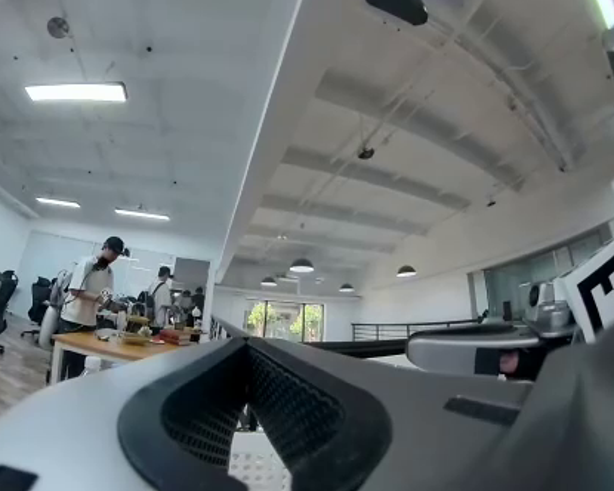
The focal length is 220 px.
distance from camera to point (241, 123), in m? Point (241, 123) sits about 2.804m away.
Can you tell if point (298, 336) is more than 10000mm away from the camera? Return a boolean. False
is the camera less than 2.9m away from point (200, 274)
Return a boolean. False
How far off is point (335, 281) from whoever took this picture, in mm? I'd say 7206mm.
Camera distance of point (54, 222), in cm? 324.6cm, roughly.
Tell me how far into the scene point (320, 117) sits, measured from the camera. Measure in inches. 114.0in.
